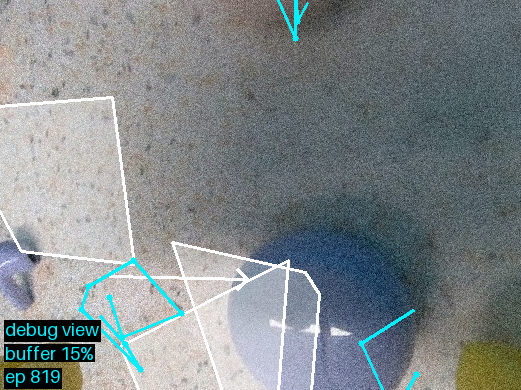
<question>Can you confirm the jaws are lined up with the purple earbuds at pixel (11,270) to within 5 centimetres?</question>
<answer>No.</answer>
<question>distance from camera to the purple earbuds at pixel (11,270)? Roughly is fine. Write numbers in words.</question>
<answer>Sixteen centimetres.</answer>
